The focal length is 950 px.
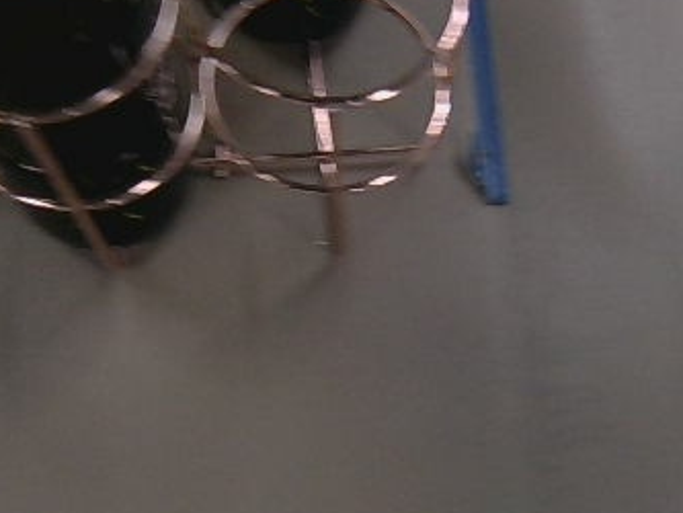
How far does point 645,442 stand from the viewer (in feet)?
1.185

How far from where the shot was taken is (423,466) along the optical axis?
13.87 inches

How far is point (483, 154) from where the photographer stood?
1.322 feet

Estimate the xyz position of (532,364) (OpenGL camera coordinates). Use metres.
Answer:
(0.075, -0.042, -0.370)

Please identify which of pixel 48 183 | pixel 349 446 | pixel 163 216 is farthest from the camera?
pixel 163 216

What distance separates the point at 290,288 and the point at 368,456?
2.86 inches

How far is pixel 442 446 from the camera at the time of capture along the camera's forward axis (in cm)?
35.6

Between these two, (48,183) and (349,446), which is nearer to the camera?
(48,183)

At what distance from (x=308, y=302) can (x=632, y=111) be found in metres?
0.166

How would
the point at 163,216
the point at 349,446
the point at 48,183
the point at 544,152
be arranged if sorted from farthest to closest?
the point at 544,152
the point at 163,216
the point at 349,446
the point at 48,183

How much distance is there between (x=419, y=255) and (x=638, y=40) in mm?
147

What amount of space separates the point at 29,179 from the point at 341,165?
0.124 meters

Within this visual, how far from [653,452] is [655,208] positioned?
0.342ft

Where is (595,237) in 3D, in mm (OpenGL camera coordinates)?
(105, 8, -392)

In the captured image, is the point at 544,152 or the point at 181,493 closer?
the point at 181,493

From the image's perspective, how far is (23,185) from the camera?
33.4 centimetres

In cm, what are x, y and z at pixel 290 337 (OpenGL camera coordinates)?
(-2.0, -3.1, -36.8)

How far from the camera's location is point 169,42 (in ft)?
1.002

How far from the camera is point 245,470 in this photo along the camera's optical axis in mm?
347

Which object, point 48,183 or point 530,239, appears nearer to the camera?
point 48,183

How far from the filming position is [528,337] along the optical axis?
37.4 centimetres

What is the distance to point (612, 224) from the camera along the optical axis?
39.5 cm

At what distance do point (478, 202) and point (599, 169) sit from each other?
5.5 cm
